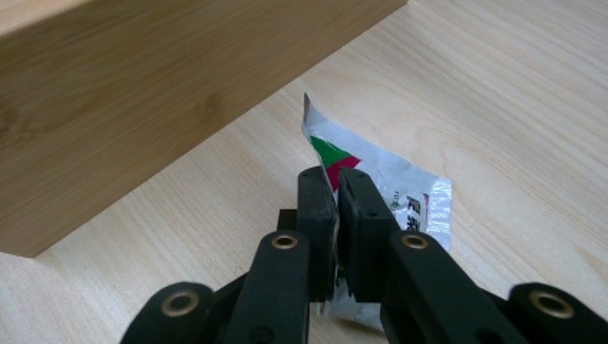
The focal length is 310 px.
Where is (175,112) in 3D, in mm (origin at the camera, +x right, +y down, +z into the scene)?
(-47, -22, 114)

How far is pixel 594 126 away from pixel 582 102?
1.6cm

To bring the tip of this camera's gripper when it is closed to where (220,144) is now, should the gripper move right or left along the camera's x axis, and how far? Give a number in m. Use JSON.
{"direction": "left", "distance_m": 0.046}

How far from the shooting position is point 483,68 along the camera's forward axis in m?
0.17

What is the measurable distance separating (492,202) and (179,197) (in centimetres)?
13.4

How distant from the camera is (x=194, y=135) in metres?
0.13

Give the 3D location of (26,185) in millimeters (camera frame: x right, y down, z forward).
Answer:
(-81, 4, 90)

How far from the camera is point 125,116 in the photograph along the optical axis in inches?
3.90

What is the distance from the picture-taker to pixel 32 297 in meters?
0.11

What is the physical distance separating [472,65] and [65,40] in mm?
184

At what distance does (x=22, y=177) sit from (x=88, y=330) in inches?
2.17

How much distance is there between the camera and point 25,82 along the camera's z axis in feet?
0.23

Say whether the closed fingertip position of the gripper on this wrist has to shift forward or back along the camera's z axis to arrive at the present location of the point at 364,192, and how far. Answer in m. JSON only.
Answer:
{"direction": "back", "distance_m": 0.028}

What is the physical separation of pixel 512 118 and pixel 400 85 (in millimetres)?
59

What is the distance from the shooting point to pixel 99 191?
11.4 centimetres

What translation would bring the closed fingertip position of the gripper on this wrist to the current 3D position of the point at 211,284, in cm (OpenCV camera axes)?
(-4.2, 3.5, 0.1)

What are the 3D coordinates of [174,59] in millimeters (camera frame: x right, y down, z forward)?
(-40, -35, 97)

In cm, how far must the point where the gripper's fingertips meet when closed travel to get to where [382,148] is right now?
4.4

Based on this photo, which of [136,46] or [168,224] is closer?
[136,46]

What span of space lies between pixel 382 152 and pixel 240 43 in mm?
68

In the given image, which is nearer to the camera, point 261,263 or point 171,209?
point 261,263

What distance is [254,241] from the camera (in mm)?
122

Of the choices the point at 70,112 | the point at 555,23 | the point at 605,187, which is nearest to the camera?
the point at 70,112

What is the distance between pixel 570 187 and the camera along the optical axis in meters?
0.14

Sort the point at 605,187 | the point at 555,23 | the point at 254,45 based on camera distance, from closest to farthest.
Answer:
the point at 254,45, the point at 605,187, the point at 555,23

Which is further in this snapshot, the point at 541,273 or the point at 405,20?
the point at 405,20

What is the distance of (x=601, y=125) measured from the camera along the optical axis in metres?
0.16
